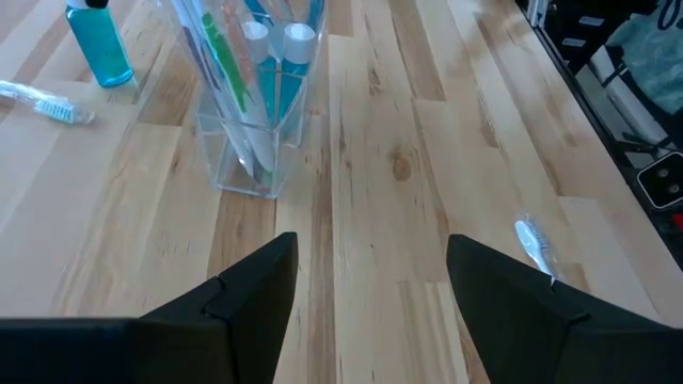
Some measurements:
Q1. How far forward along the gripper's pointing direction does the plastic-wrapped toothbrush at pixel column 53, row 106 sit relative to the gripper's fingertips (m)?
A1. 0.188 m forward.

Q2. Horizontally speaking, is the plastic-wrapped toothbrush at pixel column 53, row 106 right of the tool tip?
A2. No.

